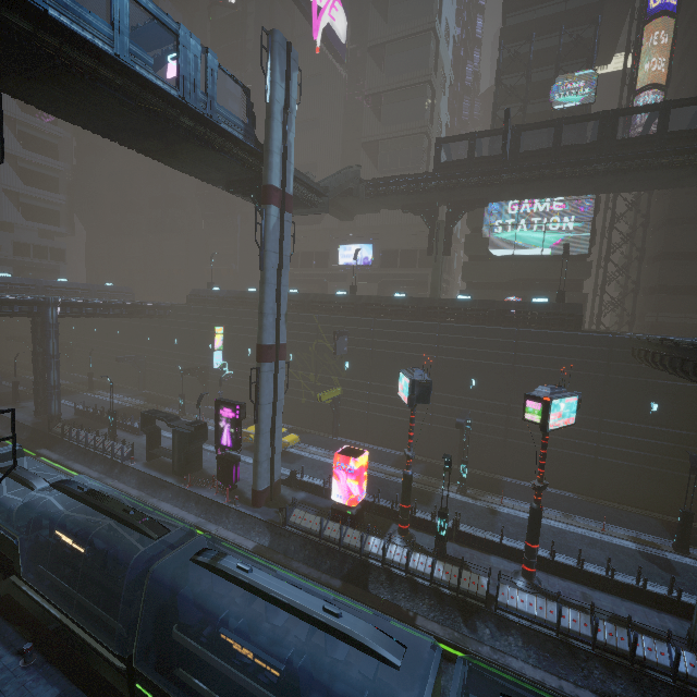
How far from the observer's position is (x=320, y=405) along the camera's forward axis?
35.3m

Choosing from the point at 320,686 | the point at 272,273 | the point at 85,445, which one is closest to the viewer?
the point at 320,686

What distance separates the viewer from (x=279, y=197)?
65.9ft

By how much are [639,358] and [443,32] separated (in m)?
48.8

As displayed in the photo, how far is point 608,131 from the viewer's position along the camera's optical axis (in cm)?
2412

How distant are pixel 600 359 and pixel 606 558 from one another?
1277 centimetres

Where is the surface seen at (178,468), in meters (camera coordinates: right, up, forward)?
(-12.16, -8.58, 24.86)

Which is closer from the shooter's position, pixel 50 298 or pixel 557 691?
pixel 557 691

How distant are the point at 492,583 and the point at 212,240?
200 ft

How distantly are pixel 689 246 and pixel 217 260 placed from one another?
6043 cm

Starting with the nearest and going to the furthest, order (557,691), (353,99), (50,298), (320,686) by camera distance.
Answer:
(320,686)
(557,691)
(50,298)
(353,99)

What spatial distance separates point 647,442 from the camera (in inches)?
938

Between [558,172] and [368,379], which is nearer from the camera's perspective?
[558,172]

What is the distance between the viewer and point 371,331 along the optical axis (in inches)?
1273

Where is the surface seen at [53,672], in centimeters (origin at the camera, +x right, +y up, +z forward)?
(-974, -1071, 1152)

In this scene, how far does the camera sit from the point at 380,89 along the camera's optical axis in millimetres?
45906

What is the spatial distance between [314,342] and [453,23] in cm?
5139

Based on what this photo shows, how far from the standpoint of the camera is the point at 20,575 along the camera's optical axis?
41.8 ft

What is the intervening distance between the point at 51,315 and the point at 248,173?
2672cm

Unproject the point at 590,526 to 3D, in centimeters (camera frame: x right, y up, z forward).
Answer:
(1516, -1114, 2180)

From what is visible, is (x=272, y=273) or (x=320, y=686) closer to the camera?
(x=320, y=686)

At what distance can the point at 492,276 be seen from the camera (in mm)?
37250

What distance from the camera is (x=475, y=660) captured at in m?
13.7
